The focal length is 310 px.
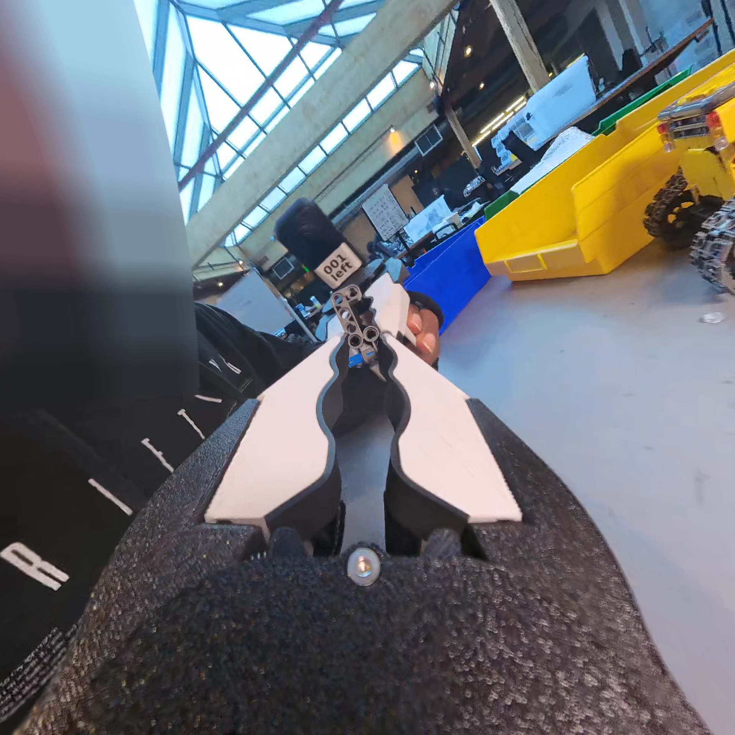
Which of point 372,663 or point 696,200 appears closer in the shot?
point 372,663

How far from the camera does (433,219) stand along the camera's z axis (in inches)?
109.45

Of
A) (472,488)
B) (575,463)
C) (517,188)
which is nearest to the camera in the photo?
(472,488)

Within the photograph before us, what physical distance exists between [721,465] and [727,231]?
0.152m

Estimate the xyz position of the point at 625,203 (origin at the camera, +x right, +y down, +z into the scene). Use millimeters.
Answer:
(257, -163, 306)

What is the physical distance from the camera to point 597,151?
483mm

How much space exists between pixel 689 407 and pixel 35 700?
1.277 feet

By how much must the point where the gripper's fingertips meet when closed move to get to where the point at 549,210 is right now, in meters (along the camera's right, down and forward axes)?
(0.290, -0.235, 0.339)

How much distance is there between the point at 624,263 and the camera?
0.327 m

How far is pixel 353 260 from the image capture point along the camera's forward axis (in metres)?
0.300

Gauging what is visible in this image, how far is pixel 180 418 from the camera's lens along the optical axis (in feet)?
0.908

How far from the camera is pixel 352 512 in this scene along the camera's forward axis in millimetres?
276

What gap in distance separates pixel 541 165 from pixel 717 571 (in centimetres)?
74.8

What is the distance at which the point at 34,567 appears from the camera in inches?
7.20

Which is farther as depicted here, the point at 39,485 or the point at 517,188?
the point at 517,188

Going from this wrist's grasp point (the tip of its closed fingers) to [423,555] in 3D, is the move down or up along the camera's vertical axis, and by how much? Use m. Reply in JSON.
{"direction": "down", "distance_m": 0.049}

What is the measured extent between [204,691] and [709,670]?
5.83 inches

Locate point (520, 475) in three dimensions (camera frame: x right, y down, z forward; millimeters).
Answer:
(36, 25, 72)

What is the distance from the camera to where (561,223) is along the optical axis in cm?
49.4

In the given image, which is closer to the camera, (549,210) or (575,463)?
(575,463)

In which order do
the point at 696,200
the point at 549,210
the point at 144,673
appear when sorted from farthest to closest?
the point at 549,210 > the point at 696,200 > the point at 144,673

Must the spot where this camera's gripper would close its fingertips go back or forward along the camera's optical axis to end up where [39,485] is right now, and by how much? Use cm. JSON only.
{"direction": "forward", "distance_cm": 4.1}

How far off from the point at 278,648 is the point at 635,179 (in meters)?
0.436

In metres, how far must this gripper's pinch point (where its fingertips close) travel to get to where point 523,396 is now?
0.172

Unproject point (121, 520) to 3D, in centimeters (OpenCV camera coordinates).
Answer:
(-17.2, 10.8, 21.6)

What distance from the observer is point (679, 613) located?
109 millimetres
